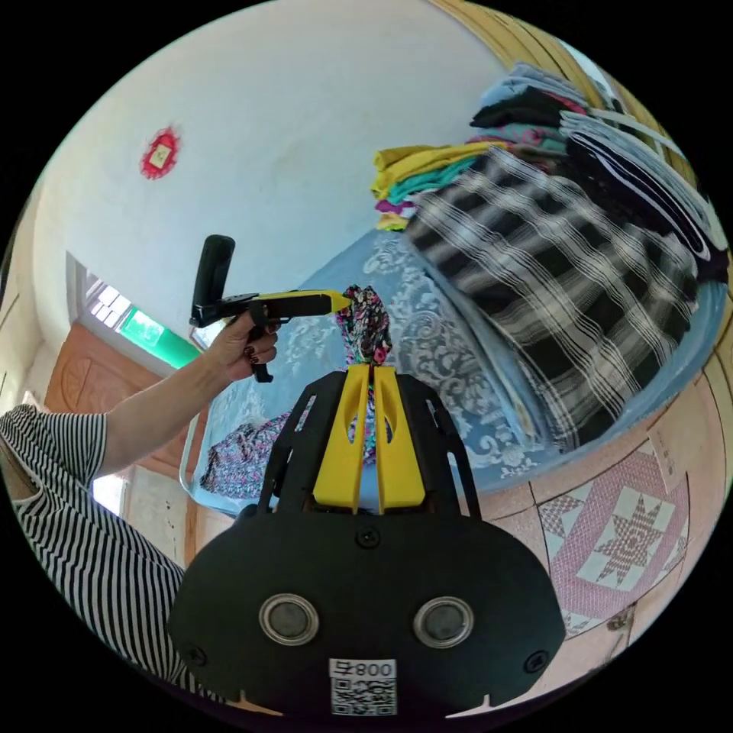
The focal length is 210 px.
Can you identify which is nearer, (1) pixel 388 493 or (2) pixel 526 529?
(1) pixel 388 493

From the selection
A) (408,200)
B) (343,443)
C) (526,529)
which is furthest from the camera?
(526,529)

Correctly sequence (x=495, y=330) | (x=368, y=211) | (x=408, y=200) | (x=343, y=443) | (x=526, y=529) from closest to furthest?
1. (x=343, y=443)
2. (x=495, y=330)
3. (x=408, y=200)
4. (x=526, y=529)
5. (x=368, y=211)

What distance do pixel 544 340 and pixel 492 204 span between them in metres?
0.197

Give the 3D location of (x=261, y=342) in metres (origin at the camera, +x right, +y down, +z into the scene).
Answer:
(-0.134, -0.043, 0.254)

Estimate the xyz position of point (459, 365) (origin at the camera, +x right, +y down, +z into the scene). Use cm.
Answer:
(15.0, -1.9, 33.4)

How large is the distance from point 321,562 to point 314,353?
0.630m

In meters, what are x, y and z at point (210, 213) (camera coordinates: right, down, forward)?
(-0.734, -0.761, 0.672)

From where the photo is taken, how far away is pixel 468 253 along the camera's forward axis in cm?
22.7

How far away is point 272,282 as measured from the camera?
1047 mm

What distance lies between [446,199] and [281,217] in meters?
0.844

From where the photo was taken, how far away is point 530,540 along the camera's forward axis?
51.3cm

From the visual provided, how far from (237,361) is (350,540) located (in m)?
0.275

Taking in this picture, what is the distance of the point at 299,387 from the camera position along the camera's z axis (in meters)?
0.607

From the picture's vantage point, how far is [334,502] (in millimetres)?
60

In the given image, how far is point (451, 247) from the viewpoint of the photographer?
0.245 meters

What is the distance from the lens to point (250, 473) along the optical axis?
56.3 centimetres

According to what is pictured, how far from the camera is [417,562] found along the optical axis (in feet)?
0.130

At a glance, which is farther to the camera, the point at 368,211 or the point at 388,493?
the point at 368,211

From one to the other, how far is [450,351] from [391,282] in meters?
0.311

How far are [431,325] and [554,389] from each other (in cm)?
28.8

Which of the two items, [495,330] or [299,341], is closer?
[495,330]

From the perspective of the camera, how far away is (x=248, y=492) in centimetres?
54.5
